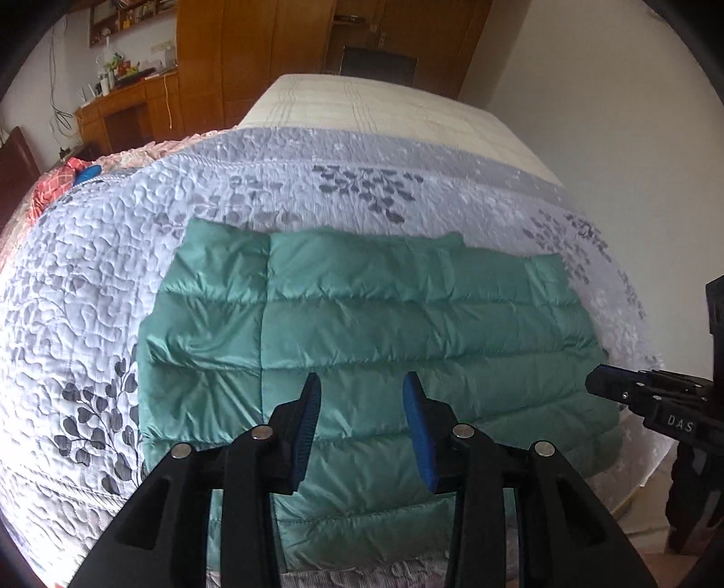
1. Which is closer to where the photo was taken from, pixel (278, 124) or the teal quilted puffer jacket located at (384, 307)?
The teal quilted puffer jacket located at (384, 307).
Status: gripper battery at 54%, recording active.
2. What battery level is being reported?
The gripper battery is reported at 54%.
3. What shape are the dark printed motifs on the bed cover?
Leaf-shaped, on branching stems.
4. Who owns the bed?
Can't tell from the photo.
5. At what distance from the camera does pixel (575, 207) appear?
56.8 cm.
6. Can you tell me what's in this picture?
A shiny green quilted puffer item lies on a bed with a patterned grey and white cover, with black gripper fingers in front and wooden furniture in the background.
